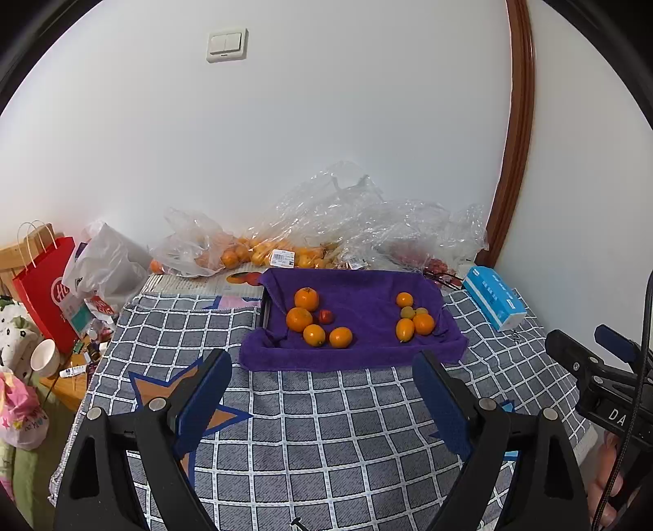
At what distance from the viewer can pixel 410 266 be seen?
546 mm

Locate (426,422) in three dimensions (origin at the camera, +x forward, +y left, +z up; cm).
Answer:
(28.3, -14.2, -18.8)

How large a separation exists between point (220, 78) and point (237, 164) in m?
0.219

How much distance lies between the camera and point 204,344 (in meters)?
0.359

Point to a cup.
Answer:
(43, 357)

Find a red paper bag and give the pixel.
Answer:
(49, 286)

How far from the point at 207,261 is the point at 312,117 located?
37.7 cm

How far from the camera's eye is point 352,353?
13.29 inches

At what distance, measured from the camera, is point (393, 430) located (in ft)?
0.900

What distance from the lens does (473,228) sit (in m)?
0.556

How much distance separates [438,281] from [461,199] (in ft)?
0.934

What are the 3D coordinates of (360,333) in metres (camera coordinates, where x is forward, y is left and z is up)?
(0.408, -0.065, -0.083)

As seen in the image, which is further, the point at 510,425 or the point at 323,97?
the point at 323,97

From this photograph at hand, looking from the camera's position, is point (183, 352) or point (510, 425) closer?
point (510, 425)

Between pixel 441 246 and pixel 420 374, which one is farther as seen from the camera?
pixel 441 246

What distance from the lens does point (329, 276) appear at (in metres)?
0.499

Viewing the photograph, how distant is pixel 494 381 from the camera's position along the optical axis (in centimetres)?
31.8

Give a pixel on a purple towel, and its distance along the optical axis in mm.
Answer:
(359, 294), 496 mm

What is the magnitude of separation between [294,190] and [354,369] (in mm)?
364

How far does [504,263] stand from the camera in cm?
65.0
